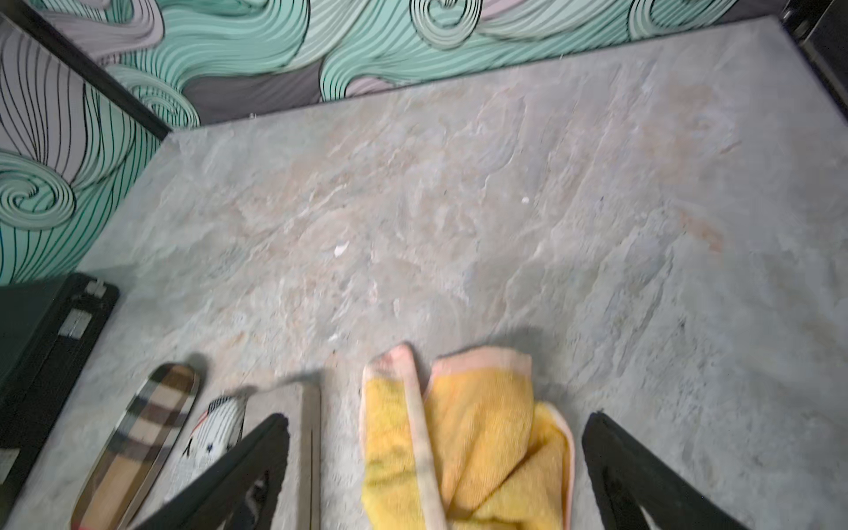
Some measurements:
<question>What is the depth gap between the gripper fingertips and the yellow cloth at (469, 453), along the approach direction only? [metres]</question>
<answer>approximately 0.09 metres</answer>
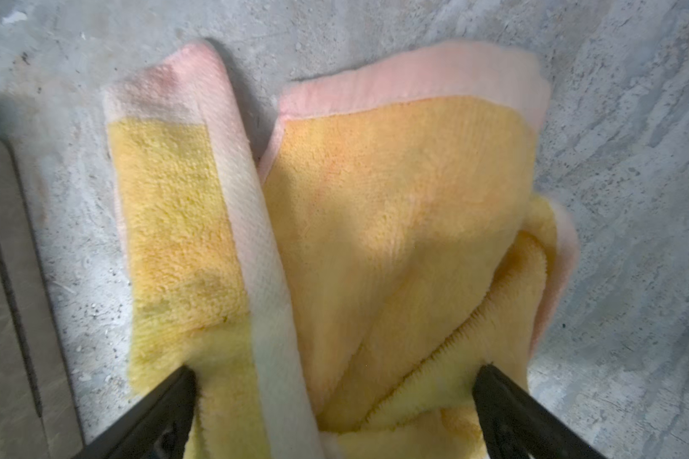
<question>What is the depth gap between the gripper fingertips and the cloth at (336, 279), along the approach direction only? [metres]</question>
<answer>approximately 0.02 metres</answer>
